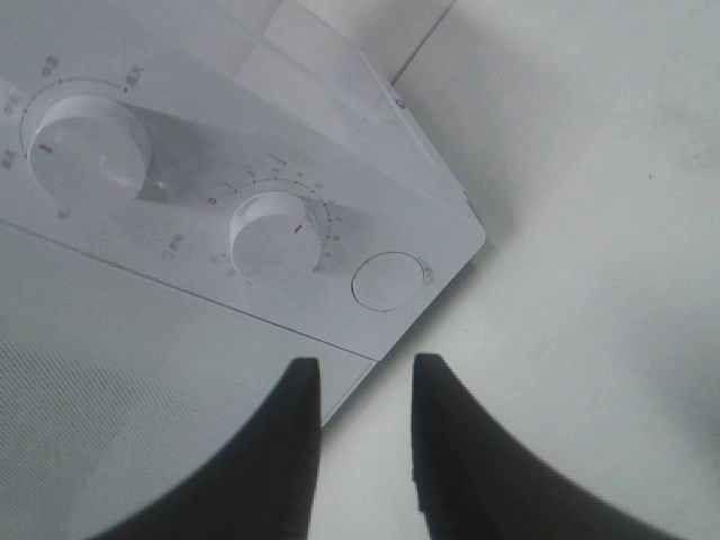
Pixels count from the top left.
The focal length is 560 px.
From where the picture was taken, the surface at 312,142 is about 22 centimeters away.
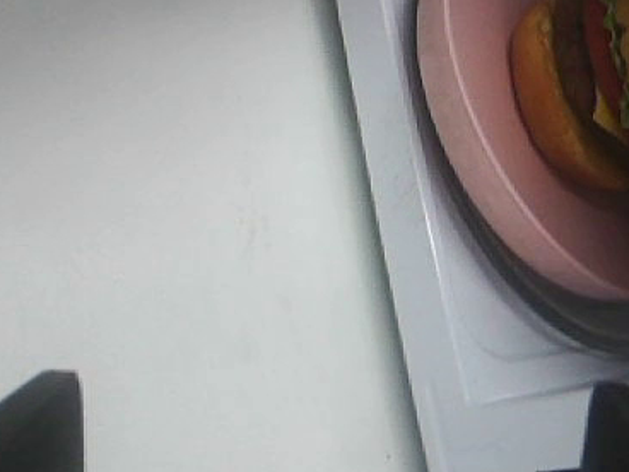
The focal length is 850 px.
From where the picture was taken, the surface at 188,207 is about 34 centimeters away.
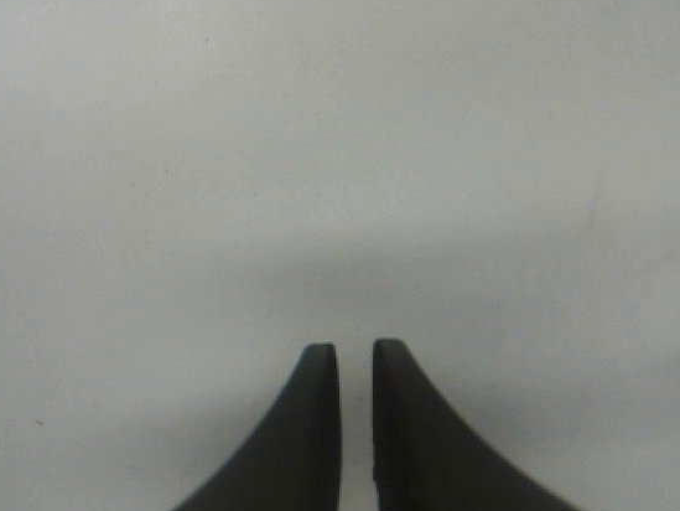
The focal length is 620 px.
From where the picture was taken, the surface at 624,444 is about 27 centimeters away.
